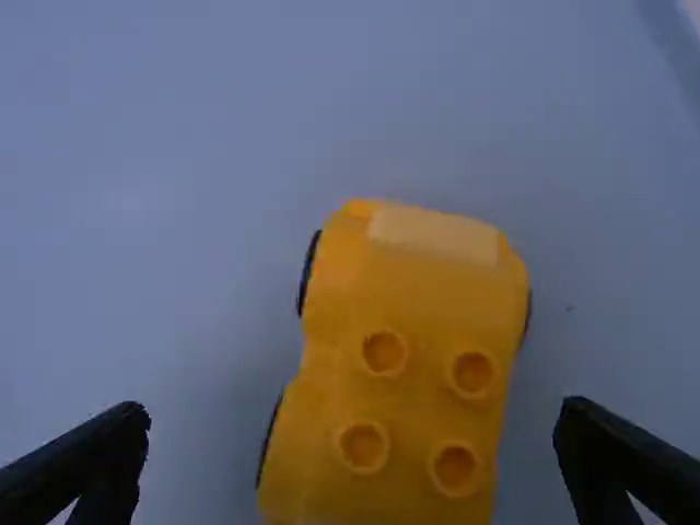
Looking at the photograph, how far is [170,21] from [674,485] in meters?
0.197

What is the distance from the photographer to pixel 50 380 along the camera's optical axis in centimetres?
13.8

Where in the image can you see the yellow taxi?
(421, 362)

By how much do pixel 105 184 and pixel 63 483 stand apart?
11.2cm

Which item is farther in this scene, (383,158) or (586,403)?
(383,158)

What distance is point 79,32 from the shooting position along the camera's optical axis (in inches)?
6.26

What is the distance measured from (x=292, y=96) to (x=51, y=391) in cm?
12.8

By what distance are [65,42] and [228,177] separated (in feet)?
0.269

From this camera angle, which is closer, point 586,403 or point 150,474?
point 586,403

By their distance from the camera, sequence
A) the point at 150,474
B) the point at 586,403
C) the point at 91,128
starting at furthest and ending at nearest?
the point at 91,128 > the point at 150,474 > the point at 586,403

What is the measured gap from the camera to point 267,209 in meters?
0.147

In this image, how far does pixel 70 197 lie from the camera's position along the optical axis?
149mm

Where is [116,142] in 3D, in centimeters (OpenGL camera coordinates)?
(-8.4, 4.5, -15.3)

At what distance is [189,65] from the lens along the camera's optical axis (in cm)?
15.5

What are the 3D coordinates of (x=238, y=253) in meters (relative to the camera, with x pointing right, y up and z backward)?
(-0.039, 0.005, -0.148)

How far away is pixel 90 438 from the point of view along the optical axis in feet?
0.249

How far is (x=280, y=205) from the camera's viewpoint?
148mm

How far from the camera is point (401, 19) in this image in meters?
0.157
